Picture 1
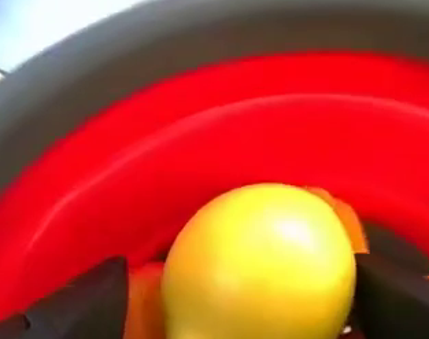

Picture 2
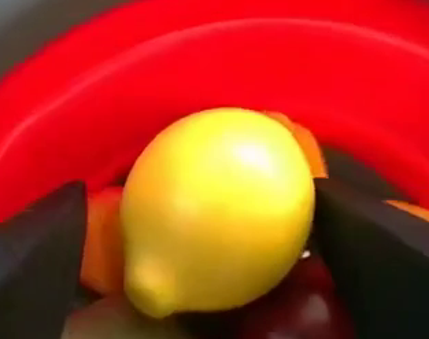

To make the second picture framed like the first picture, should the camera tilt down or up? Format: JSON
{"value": "up"}
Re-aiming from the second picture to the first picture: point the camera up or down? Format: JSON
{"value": "up"}
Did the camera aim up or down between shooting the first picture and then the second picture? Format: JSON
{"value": "down"}
